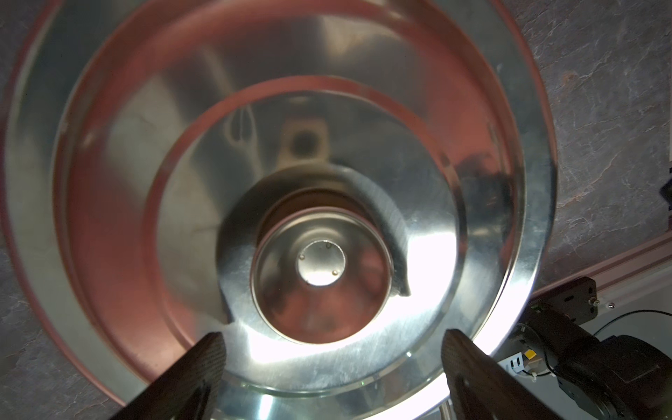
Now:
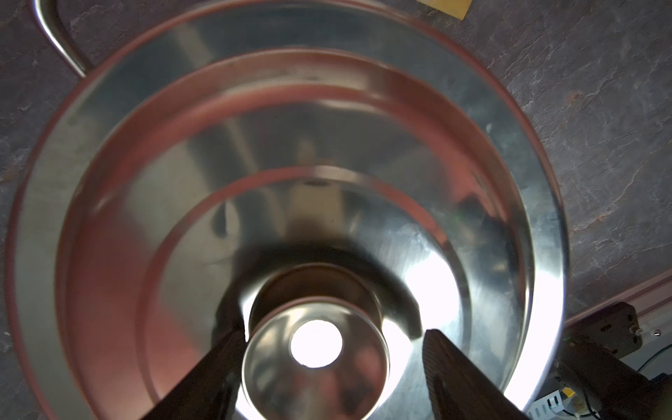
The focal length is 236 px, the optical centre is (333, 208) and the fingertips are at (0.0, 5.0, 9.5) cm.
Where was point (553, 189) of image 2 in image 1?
[550, 143]
